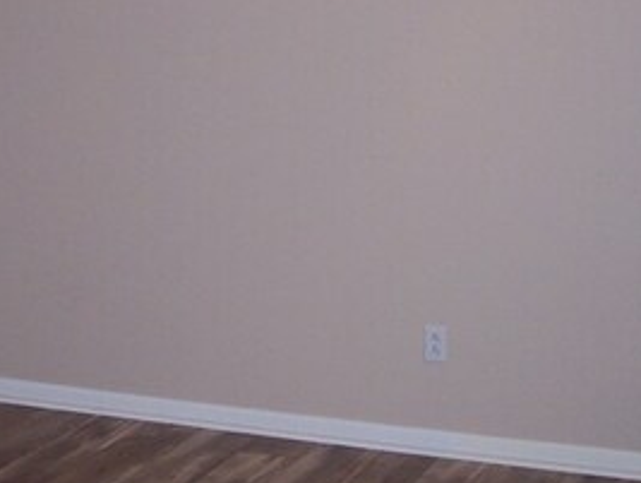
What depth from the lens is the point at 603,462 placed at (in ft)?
15.0

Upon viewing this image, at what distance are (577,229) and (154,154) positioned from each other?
49.6 inches

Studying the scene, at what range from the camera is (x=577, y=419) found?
459cm

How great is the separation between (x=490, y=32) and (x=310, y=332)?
1.03 meters

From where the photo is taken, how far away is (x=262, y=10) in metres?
4.67

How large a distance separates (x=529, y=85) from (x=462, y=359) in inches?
31.4

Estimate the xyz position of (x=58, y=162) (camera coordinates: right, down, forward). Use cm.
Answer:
(-80, -24, 497)

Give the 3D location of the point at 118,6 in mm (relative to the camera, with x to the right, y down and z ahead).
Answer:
(-600, -701, 4812)

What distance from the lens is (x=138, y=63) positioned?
15.8 ft

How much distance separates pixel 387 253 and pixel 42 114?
1159 millimetres

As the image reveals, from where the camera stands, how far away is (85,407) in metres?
5.07

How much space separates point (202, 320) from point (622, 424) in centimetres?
125

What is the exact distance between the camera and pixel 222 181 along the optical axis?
189 inches

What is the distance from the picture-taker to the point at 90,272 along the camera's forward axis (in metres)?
5.00

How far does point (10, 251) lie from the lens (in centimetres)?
508

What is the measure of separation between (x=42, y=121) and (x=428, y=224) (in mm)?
1245

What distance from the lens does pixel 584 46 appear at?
14.4 feet

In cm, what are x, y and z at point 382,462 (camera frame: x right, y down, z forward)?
(17, 62, 467)
